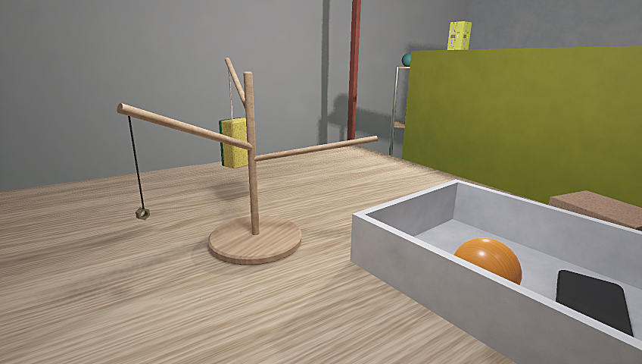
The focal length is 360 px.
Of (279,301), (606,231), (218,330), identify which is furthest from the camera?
(606,231)

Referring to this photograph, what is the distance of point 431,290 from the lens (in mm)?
411

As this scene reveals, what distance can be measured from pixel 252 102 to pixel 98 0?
78.67 inches

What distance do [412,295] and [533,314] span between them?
0.139m

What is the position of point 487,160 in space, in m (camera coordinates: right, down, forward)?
(0.528, -0.068, 1.125)

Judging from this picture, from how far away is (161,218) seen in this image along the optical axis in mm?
647

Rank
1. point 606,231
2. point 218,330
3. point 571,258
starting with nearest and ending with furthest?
point 218,330 < point 606,231 < point 571,258

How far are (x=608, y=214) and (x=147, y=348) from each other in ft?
2.013

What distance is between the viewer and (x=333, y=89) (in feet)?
9.452

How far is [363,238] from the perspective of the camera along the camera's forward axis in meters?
0.487

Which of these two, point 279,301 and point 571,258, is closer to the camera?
point 279,301

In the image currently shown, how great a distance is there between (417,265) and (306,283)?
144mm

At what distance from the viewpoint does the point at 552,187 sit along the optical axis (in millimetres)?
977

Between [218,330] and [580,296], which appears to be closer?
[218,330]

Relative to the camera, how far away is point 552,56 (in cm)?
92.5

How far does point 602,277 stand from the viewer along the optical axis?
48.4 cm

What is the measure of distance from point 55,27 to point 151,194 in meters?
1.710

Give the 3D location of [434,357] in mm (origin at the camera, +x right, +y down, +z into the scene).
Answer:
(112, 173, 351)

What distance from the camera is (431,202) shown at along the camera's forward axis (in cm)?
59.5

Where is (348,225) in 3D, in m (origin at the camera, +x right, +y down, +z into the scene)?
(0.049, 0.077, 0.632)

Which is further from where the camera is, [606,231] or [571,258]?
[571,258]

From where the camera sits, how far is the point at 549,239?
0.533 m

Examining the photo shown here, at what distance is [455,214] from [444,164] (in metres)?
0.660
